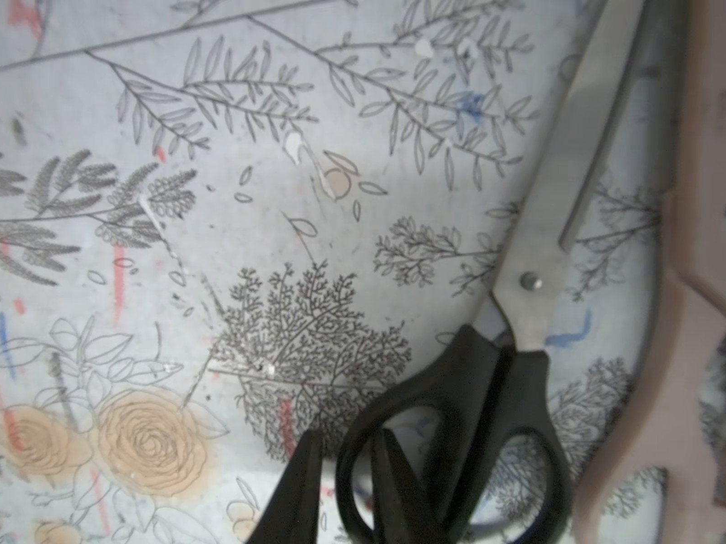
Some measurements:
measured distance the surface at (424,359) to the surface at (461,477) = 3.8 cm
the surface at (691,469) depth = 9.3 cm
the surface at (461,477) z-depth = 9.7 cm
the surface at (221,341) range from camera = 9.0 cm
